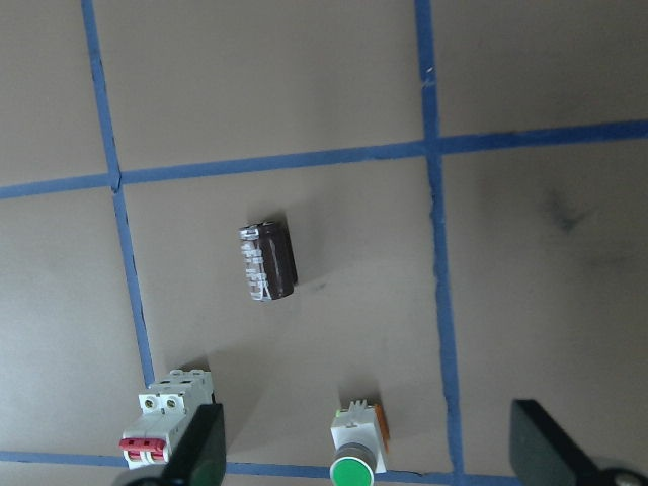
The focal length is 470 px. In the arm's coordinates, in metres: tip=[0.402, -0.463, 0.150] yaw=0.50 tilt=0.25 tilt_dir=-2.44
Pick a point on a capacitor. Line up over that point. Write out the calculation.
Capacitor: pixel (270, 273)
Where the gripper would land: (403, 292)
Error right in the picture ≈ -0.083 m
Error up in the picture ≈ 0.017 m
Picture right, in the arm's axes = (cos(yaw), sin(yaw)) = (cos(0.50), sin(0.50)) = (0.878, 0.479)
Picture up, in the arm's axes = (-sin(yaw), cos(yaw)) = (-0.479, 0.878)
Move = error right × picture right + error up × picture up = -0.083 × (0.878, 0.479) + 0.017 × (-0.479, 0.878) = (-0.081, -0.025) m
Goal = tip + move = (0.402, -0.463) + (-0.081, -0.025) = (0.321, -0.488) m
Distance to move = √((-0.081)² + (-0.025)²) = 0.085 m
Already lined up (within 0.02 m)? 0.085 ≥ 0.02, so no
